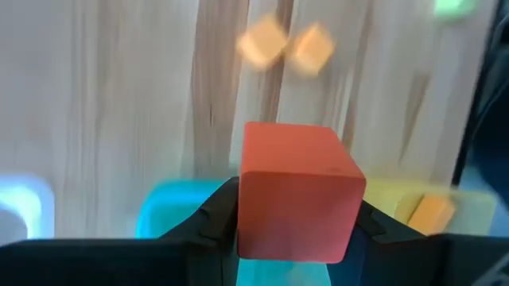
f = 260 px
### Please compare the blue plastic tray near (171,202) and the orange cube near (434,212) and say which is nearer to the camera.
The blue plastic tray is the nearer one.

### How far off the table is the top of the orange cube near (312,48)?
It reaches 3.0 cm.

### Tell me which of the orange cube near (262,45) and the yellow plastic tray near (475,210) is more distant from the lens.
The yellow plastic tray is the farther one.

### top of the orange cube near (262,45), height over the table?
It reaches 3.0 cm.

